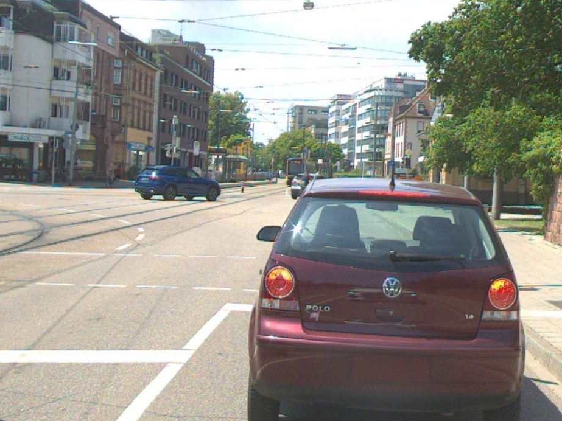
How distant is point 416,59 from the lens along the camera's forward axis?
28734 millimetres

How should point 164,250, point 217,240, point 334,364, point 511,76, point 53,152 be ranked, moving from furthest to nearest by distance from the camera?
1. point 53,152
2. point 511,76
3. point 217,240
4. point 164,250
5. point 334,364

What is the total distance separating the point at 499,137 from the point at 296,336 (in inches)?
1354

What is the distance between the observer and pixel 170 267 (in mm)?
15254

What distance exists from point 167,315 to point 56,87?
229 feet

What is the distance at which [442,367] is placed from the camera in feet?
17.4

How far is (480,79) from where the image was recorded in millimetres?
29766

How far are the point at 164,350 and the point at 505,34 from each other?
17811 millimetres

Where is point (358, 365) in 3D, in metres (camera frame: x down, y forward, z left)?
(0.79, 5.30, -0.42)

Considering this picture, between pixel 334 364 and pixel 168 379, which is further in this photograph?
pixel 168 379

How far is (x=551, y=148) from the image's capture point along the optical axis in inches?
850

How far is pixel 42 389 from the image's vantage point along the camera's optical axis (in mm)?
6953

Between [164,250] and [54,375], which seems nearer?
[54,375]

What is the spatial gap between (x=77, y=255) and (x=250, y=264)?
3256 mm

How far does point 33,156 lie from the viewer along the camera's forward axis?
244 ft

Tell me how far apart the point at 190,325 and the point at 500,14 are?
16.3 metres

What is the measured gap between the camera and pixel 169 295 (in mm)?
11898

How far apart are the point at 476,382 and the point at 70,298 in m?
7.24

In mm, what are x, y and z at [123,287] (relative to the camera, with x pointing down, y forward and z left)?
(925, 12763, 1980)

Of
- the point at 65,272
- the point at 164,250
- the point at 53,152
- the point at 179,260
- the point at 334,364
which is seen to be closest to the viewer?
the point at 334,364

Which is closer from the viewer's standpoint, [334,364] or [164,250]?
[334,364]

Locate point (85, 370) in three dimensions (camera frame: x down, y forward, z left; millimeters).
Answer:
(1139, 7619, 1457)

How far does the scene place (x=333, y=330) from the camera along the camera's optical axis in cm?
534
